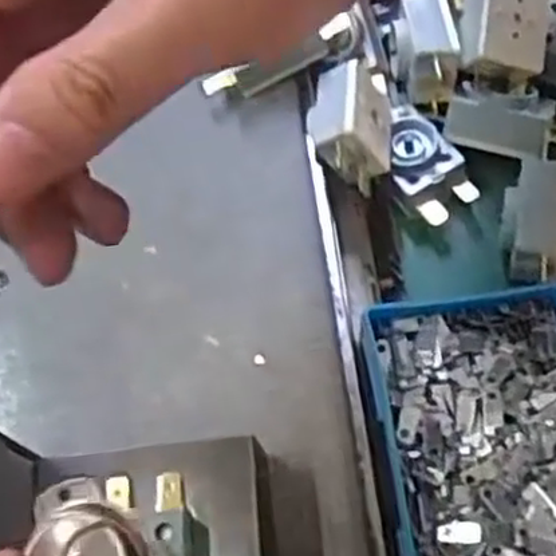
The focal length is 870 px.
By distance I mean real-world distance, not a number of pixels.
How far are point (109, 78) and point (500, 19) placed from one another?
20.6cm

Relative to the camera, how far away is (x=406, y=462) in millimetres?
284

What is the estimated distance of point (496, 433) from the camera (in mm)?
284

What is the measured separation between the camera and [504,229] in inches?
12.68

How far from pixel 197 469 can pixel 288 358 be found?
0.056m

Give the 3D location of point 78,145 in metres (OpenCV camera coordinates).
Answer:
(-0.037, -0.024, 0.160)

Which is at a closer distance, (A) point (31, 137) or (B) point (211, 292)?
(A) point (31, 137)

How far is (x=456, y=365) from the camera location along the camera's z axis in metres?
0.294

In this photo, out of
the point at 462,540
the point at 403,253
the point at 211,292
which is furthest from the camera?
the point at 403,253

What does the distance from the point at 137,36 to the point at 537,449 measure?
19.3 cm

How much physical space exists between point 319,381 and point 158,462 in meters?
0.063

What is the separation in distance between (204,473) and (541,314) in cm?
12.9

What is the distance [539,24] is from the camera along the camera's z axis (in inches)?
12.78

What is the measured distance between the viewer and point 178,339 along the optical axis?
0.301 meters

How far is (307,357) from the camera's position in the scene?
0.291 meters

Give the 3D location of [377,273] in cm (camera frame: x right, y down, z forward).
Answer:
(3.9, -0.2, 34.0)

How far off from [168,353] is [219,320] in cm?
2.1

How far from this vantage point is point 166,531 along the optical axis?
239 mm

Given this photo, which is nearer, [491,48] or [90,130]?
[90,130]

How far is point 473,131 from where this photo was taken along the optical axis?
331mm

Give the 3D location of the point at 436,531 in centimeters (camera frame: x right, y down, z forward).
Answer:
(5.0, 8.0, 27.6)

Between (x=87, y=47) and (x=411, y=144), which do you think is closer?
(x=87, y=47)

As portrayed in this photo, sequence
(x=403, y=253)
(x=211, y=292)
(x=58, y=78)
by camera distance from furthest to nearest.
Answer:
1. (x=403, y=253)
2. (x=211, y=292)
3. (x=58, y=78)
